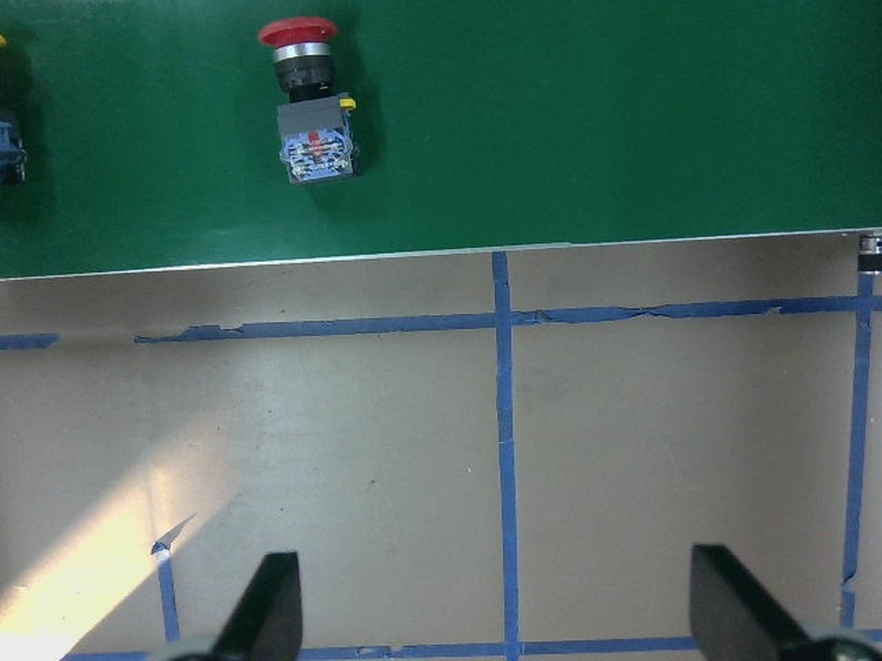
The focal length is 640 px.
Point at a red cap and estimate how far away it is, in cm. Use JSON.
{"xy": [305, 28], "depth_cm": 31.3}
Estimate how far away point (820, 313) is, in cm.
42.1
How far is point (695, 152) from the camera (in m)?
0.339
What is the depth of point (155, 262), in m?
0.353
